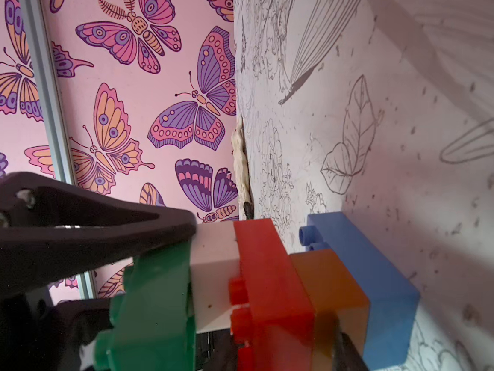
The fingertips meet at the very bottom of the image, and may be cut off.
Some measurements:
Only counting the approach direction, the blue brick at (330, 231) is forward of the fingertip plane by 5 centimeters.
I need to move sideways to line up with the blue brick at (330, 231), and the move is 2 centimeters right.
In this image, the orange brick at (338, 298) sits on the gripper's right.
